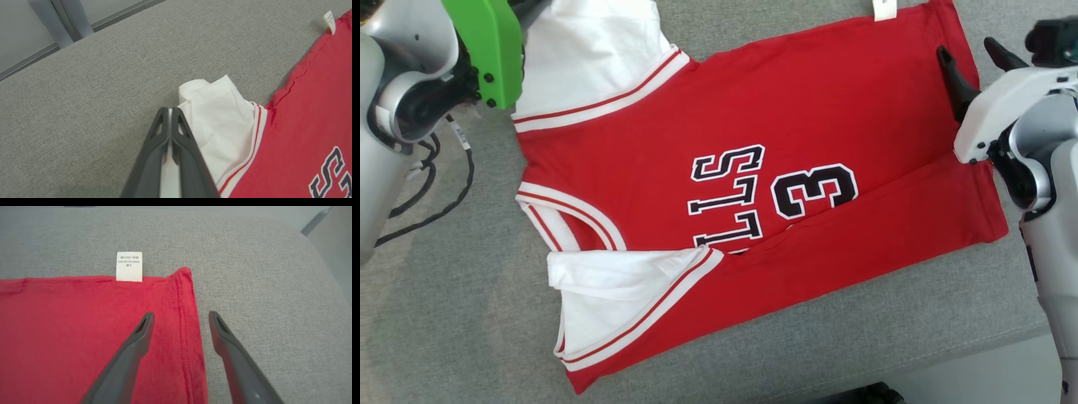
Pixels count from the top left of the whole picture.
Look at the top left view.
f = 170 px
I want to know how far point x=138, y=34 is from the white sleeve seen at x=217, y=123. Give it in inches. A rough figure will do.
6 in
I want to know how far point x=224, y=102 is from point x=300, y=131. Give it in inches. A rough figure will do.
4 in
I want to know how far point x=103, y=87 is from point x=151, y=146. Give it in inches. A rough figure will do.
5 in
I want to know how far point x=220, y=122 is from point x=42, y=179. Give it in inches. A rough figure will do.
7 in
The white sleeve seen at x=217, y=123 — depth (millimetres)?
169 mm
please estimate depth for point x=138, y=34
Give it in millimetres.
218 mm
